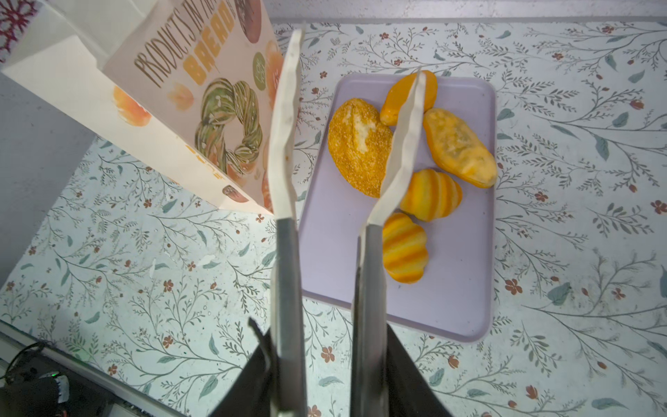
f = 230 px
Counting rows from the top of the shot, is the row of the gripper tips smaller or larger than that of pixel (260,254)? larger
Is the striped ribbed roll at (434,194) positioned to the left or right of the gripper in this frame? right
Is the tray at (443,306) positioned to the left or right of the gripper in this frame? right
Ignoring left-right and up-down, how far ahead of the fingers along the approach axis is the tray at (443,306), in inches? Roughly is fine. 6 inches
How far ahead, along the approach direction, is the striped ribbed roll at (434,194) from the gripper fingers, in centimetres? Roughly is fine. 21 centimetres
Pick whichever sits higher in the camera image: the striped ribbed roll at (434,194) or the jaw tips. the striped ribbed roll at (434,194)
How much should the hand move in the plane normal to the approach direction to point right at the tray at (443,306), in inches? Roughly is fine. right: 6 inches, down: 6 inches
